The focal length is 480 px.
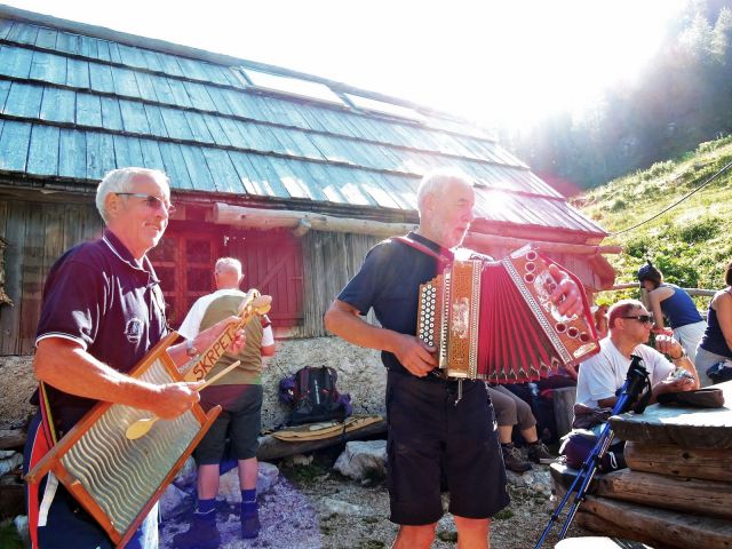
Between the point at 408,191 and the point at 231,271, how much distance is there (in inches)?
158

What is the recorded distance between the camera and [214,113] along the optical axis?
748 cm

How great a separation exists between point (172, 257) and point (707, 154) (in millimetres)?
37933

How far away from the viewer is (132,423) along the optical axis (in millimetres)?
1758

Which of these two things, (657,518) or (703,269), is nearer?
(657,518)

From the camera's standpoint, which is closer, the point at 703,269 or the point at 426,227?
the point at 426,227

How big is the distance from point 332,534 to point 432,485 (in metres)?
2.01

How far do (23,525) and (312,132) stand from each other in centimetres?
664

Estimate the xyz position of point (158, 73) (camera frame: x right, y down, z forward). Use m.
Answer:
(-3.56, -3.44, 8.16)

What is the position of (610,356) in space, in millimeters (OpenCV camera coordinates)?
(2041, 683, 3982)

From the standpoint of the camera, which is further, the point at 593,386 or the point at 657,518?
the point at 593,386

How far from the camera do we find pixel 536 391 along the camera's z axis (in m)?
6.13

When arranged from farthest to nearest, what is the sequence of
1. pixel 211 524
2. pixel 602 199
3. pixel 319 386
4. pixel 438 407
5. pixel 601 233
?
pixel 602 199
pixel 601 233
pixel 319 386
pixel 211 524
pixel 438 407

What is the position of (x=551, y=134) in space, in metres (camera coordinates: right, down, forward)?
(21.02, -15.85, 53.91)

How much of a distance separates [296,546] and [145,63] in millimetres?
8089

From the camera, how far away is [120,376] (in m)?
1.50

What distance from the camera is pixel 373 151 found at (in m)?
8.53

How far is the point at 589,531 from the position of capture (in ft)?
11.2

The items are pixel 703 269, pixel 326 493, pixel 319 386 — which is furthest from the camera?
pixel 703 269

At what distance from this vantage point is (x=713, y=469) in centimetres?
254

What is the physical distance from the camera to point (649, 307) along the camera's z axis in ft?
21.7

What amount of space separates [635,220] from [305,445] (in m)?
26.7

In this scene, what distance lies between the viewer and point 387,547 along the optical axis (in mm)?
3723
